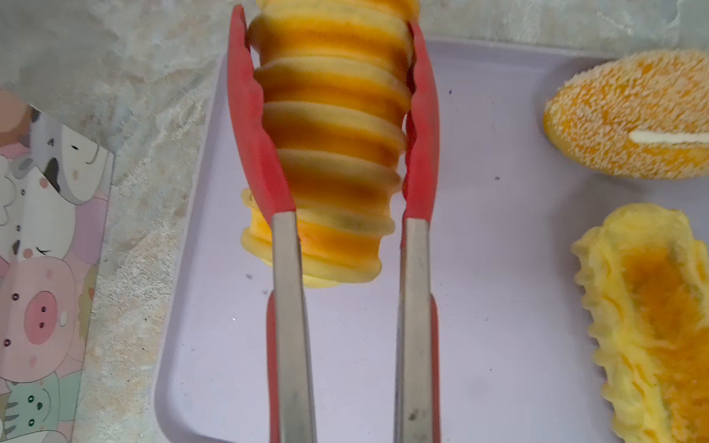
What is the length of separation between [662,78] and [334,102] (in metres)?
0.184

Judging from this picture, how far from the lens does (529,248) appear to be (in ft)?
0.806

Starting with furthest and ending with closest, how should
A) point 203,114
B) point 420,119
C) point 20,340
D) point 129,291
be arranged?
point 203,114 > point 129,291 > point 20,340 > point 420,119

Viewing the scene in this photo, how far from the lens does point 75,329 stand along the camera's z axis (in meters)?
0.255

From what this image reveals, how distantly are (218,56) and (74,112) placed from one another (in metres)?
0.113

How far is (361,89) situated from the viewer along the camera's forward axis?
0.416ft

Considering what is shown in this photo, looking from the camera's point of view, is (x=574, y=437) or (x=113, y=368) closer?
(x=574, y=437)

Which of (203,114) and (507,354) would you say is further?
(203,114)

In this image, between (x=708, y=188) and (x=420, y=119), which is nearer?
(x=420, y=119)

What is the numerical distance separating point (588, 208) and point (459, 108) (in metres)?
0.101

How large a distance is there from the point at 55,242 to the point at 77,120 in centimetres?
10.3

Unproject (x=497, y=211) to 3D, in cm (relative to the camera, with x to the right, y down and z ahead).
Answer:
(9.0, -0.4, 25.3)

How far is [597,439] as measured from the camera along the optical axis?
21.6 cm

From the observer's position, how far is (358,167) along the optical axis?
0.123m

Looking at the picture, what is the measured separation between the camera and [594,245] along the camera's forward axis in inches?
8.13

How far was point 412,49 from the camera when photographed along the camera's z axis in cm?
13.5

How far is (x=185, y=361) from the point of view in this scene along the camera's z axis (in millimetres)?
251

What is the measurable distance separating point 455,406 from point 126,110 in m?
0.296

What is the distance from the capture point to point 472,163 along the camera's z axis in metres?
0.262

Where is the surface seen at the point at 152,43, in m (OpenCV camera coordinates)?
(-0.148, -0.119, 0.311)

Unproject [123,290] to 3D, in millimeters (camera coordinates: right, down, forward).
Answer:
(-158, 45, 269)

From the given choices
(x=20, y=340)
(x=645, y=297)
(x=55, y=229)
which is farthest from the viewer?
(x=55, y=229)

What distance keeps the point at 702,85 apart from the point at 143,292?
0.339 metres
